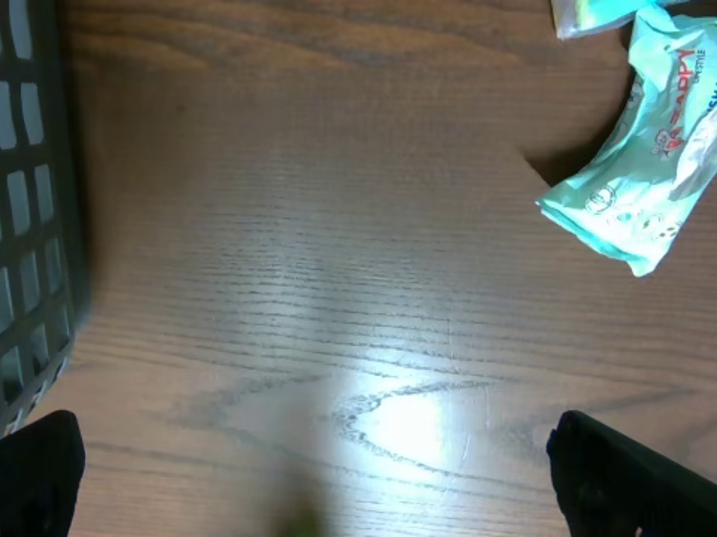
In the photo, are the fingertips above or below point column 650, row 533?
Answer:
above
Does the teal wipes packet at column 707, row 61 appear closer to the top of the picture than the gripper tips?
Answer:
yes
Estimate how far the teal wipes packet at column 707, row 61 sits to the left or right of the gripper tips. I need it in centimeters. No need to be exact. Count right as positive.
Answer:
16
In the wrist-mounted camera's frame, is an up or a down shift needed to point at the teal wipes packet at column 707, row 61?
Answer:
up
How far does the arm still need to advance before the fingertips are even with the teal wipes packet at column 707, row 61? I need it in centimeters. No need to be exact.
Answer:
14
